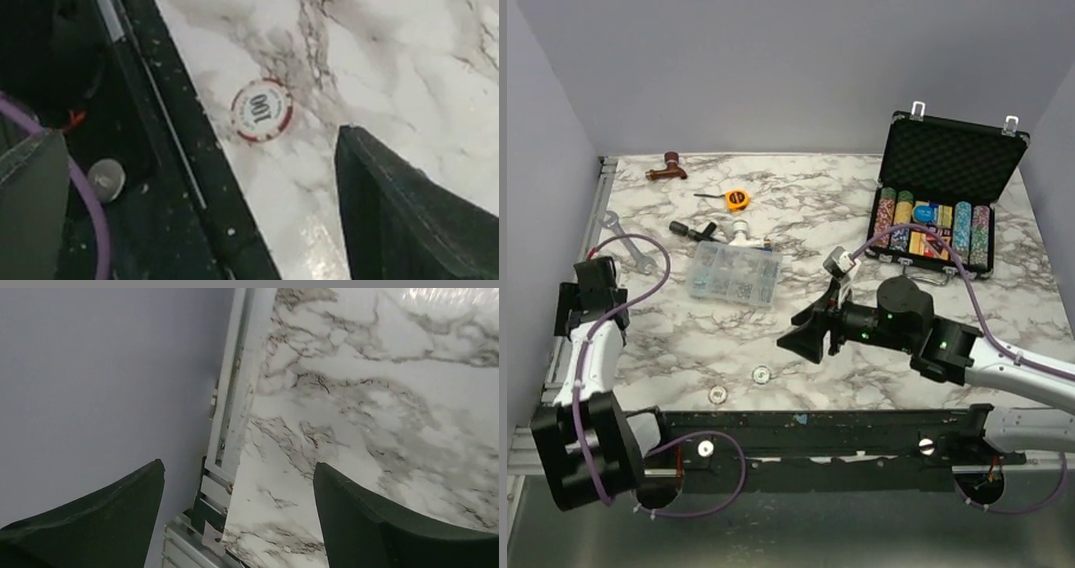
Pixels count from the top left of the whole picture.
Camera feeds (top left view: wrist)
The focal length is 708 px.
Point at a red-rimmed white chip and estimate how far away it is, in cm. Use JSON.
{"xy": [258, 108], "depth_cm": 42.3}
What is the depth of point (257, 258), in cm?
39.0
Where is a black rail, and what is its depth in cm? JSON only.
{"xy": [189, 210], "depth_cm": 42.0}
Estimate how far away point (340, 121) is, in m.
0.399
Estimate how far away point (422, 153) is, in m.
0.369
